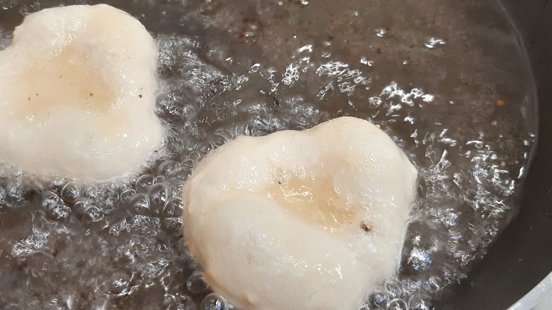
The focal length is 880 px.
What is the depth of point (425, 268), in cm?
34.8
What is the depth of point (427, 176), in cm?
37.2
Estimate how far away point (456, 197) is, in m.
0.367
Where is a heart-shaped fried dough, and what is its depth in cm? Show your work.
Position in the image: (300, 219)
Edge pixels: (193, 252), (414, 183)
Size in pixels = sqrt((414 - 193)^2 + (252 - 183)^2) = 232 px
Actual size: about 8.8 cm
Distance from the camera = focal length * actual size / size in pixels = 880 * 8.8 / 232 = 33.4 cm
